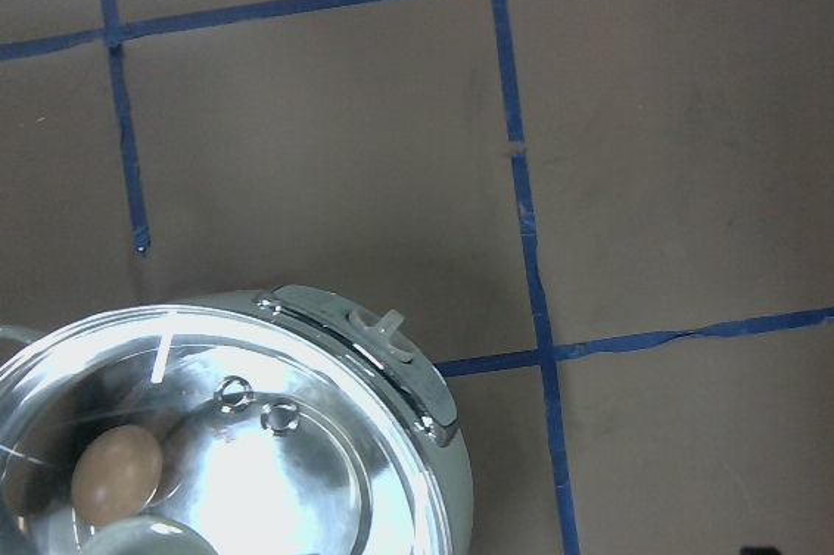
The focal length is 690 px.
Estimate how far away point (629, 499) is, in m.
0.43
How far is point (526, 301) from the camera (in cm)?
42.6
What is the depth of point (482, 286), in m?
0.43
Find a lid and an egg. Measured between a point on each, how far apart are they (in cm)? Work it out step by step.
Lid: pixel (227, 426), depth ≈ 39.4 cm
Egg: pixel (115, 477), depth ≈ 36.2 cm
Difference in the image plane ≈ 5.3 cm
Depth difference = 39.4 − 36.2 = 3.2 cm
Distance = √(difference in the image plane² + depth difference²) = √(5.3² + 3.2²) = 6.2 cm
